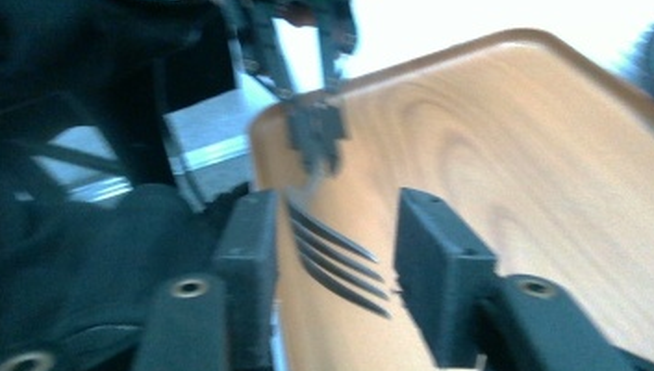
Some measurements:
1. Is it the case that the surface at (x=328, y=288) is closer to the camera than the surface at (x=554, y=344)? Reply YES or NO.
NO
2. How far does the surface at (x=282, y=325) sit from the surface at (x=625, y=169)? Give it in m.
0.225 metres
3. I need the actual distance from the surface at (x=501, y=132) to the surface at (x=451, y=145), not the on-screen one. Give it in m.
0.036 metres
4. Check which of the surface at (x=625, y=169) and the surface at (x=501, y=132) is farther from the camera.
the surface at (x=501, y=132)
